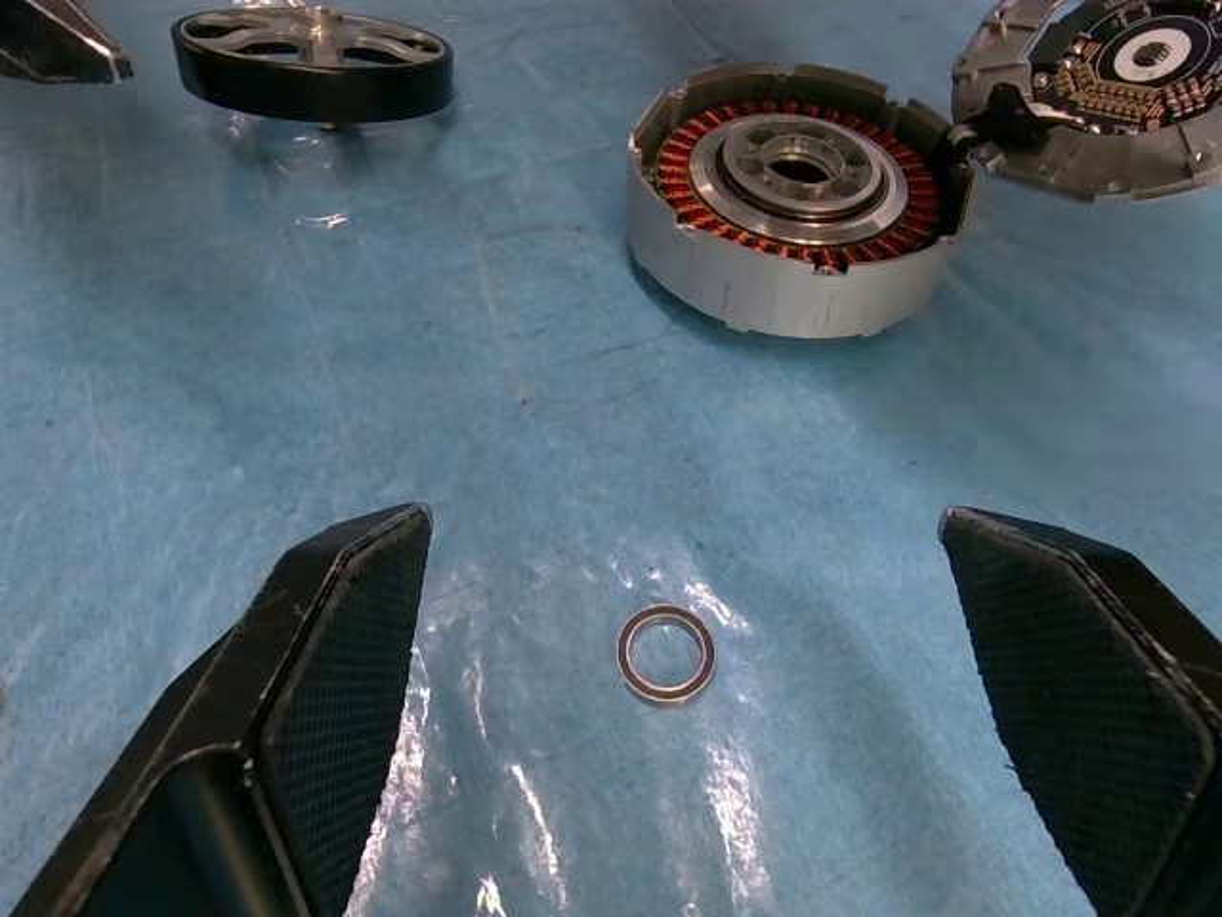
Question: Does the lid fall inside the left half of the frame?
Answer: no

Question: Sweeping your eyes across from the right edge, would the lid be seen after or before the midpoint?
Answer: before

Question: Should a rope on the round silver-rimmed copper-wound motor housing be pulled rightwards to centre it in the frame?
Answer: no

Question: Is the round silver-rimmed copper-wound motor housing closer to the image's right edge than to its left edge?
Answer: yes

